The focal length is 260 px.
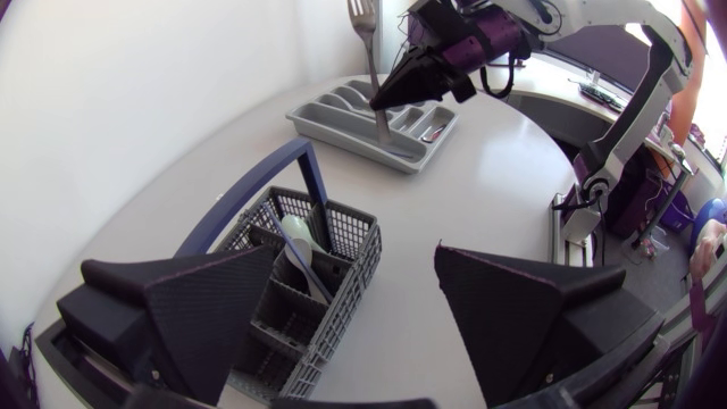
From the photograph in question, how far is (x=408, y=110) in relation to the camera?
2.036 ft

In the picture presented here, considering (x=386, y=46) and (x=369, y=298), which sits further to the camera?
(x=386, y=46)

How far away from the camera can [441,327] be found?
284 millimetres

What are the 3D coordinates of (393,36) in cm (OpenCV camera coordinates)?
(24.9, -91.2, 138.1)

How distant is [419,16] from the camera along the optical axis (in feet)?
0.705

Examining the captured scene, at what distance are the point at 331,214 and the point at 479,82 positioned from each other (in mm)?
920

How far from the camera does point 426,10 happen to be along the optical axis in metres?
0.208

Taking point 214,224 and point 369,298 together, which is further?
point 369,298

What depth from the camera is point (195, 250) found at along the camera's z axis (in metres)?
0.135

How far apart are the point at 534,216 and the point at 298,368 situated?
462 mm

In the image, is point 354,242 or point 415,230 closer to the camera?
point 354,242

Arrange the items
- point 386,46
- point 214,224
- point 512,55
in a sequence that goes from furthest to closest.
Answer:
point 386,46, point 512,55, point 214,224

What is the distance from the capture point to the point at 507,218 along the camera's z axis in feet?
1.326

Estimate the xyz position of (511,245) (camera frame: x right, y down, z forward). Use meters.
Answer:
(0.263, 0.100, 0.361)

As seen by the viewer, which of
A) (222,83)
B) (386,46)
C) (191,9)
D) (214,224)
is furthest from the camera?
(386,46)

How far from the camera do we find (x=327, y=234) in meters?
0.334

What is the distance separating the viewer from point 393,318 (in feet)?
0.987

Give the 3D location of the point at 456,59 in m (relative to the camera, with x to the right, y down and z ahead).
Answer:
(0.110, -0.134, 0.236)

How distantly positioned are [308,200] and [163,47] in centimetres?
59.1

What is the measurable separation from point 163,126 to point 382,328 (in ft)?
2.292

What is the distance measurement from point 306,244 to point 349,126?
1.348ft

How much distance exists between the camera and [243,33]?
0.654 m

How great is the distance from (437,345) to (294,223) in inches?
9.20
